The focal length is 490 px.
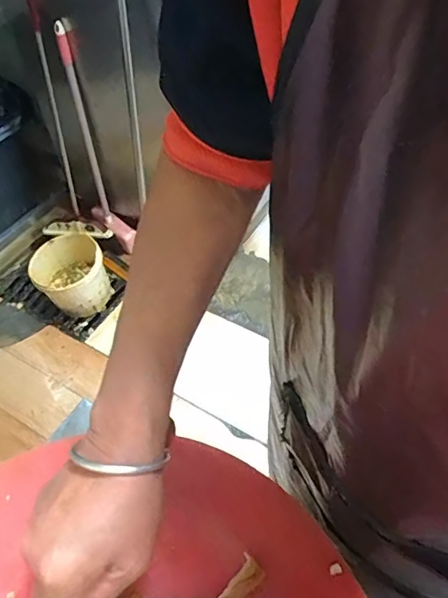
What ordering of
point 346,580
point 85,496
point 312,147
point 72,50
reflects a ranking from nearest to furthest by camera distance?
1. point 312,147
2. point 85,496
3. point 346,580
4. point 72,50

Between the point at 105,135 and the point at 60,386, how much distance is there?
879 mm

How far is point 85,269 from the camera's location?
173.9 centimetres

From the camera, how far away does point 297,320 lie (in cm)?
29.1

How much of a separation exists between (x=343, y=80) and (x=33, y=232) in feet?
5.953

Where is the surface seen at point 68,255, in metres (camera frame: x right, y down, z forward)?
(-0.537, -0.151, 1.684)

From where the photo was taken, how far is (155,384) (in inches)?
12.32

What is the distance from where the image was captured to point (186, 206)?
1.081 ft

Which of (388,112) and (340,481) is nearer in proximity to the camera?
(388,112)

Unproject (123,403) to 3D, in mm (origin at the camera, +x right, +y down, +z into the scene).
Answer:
(-64, 66, 311)

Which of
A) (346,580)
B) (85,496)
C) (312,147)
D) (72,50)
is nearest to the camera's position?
(312,147)

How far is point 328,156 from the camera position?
0.657 ft

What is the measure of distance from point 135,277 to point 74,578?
181mm

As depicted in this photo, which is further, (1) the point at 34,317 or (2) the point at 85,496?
(1) the point at 34,317

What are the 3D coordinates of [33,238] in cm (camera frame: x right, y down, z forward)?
(-71.9, -22.8, 183.8)

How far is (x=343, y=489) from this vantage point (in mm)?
308

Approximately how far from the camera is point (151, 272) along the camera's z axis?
0.327m

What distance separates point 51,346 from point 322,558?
1.385m

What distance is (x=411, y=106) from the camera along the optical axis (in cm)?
15.5

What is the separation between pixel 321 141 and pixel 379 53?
46 millimetres

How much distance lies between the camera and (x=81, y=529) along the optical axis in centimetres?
28.5

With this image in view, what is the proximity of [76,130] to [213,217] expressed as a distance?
1468 millimetres
